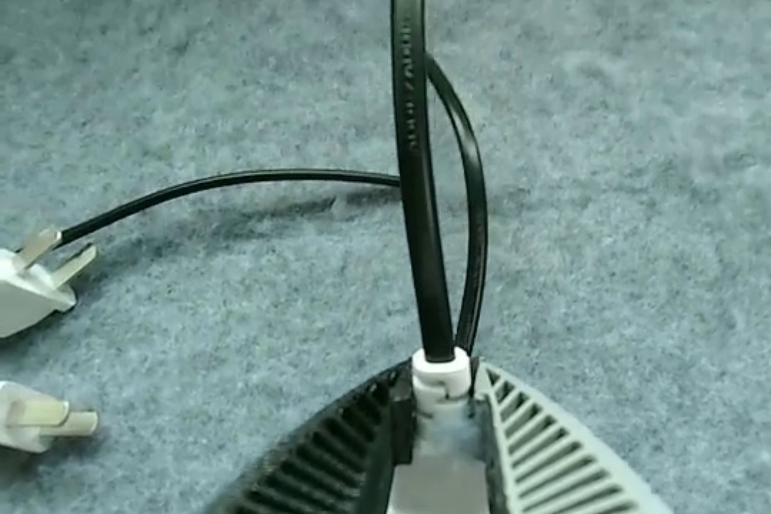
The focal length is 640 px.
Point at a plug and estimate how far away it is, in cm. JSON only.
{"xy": [36, 291], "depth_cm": 17.5}
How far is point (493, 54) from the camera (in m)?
0.213
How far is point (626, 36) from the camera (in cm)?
21.4
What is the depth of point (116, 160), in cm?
20.3
